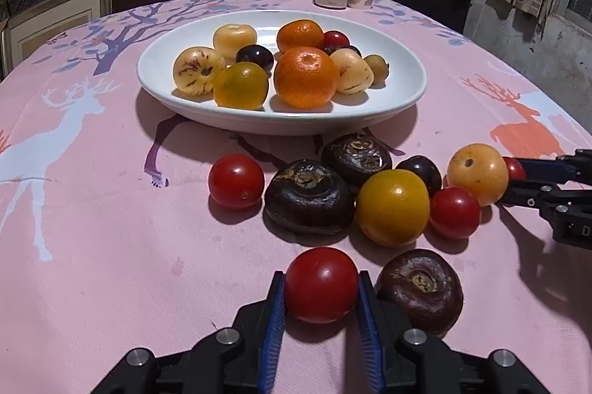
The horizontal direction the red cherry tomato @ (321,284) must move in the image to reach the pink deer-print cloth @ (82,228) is left.
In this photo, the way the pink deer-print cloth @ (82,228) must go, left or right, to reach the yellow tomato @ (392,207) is right.
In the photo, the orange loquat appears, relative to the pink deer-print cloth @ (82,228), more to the right.
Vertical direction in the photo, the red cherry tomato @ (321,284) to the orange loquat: up.
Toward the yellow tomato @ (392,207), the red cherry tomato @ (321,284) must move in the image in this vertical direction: up.
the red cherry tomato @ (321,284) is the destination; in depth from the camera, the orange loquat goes closer
